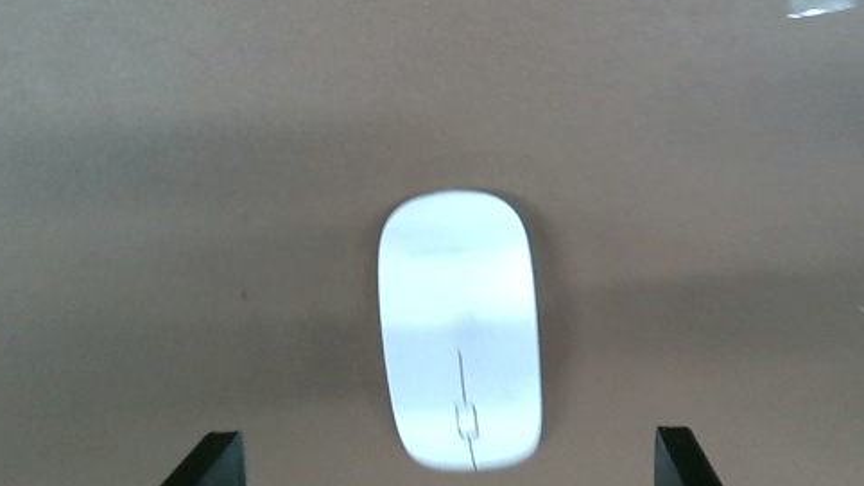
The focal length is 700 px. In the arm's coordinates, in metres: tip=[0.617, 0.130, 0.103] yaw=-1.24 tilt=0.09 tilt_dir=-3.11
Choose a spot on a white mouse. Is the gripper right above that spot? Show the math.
White mouse: pixel (457, 278)
Going straight down, the gripper lands at: (476, 301)
Error right in the image ≈ -0.007 m
Error up in the image ≈ 0.009 m
Image right, in the arm's axes = (cos(yaw), sin(yaw)) = (cos(-1.24), sin(-1.24)) = (0.325, -0.946)
Image up, in the arm's axes = (-sin(yaw), cos(yaw)) = (0.946, 0.325)
Move = error right × image right + error up × image up = -0.007 × (0.325, -0.946) + 0.009 × (0.946, 0.325) = (0.006, 0.010) m
Goal = tip + move = (0.617, 0.130) + (0.006, 0.010) = (0.623, 0.140) m
Distance to move = √(0.006² + 0.010²) = 0.012 m
Lined up (within 0.02 m)? 0.012 < 0.02, so yes
